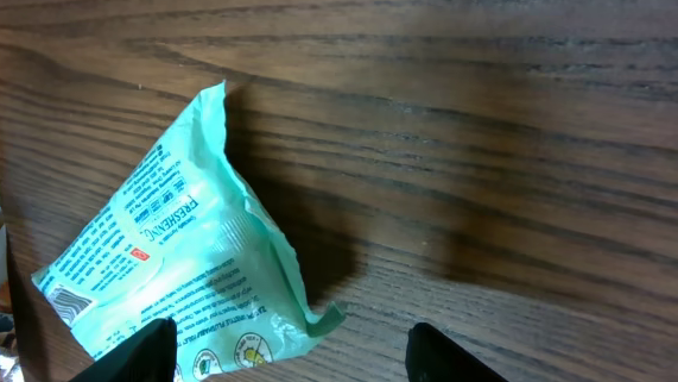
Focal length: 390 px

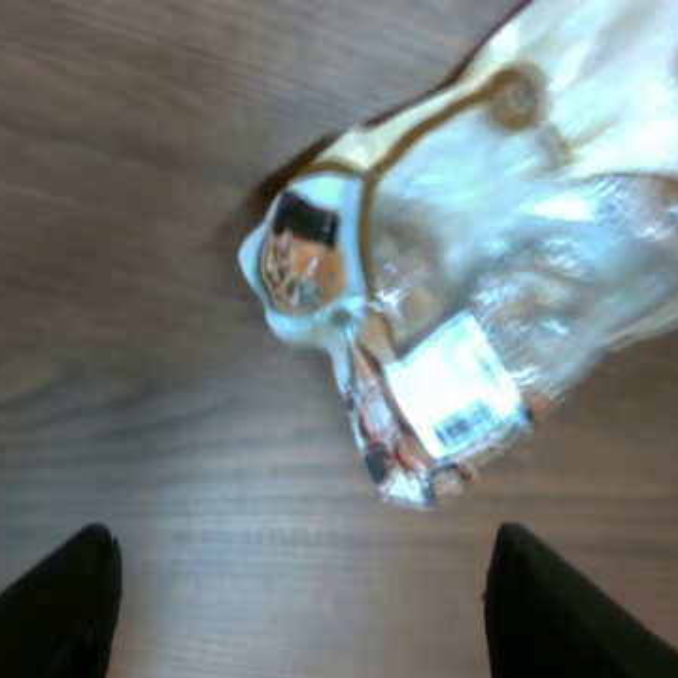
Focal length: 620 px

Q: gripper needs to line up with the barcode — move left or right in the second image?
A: right
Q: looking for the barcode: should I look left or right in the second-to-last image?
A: left
